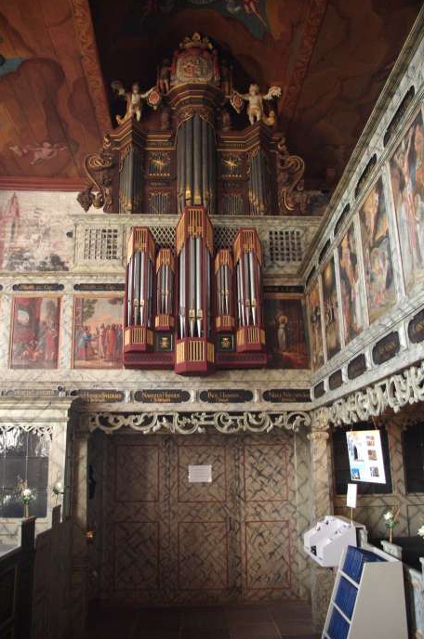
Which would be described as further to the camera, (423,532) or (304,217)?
(304,217)

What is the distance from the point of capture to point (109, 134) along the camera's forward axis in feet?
37.2

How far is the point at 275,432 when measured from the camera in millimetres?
10510

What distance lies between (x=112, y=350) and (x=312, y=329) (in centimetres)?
349

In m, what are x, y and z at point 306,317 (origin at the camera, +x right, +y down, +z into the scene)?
(1.68, -0.04, 9.59)

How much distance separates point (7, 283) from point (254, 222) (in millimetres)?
4675

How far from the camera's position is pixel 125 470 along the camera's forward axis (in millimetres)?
10421

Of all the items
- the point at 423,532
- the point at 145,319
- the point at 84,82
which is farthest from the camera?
the point at 84,82

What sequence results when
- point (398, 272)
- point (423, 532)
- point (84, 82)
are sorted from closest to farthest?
point (398, 272) → point (423, 532) → point (84, 82)

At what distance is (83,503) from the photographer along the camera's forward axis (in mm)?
8861

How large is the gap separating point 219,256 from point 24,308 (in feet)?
11.9

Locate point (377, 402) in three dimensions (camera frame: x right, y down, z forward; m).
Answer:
(1.75, 0.88, 5.68)

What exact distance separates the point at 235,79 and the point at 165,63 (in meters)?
1.66

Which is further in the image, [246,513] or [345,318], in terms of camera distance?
[246,513]

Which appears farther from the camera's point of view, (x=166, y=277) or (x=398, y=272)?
(x=166, y=277)

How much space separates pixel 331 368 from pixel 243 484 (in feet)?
12.7

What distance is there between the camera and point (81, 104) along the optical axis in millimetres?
11653

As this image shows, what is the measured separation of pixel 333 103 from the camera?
11.7 metres

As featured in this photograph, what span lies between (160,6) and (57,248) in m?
5.53

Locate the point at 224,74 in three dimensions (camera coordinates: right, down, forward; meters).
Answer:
(0.28, -5.41, 11.89)

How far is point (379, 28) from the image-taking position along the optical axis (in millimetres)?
9885

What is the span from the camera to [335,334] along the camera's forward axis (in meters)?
7.53

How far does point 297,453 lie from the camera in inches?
398
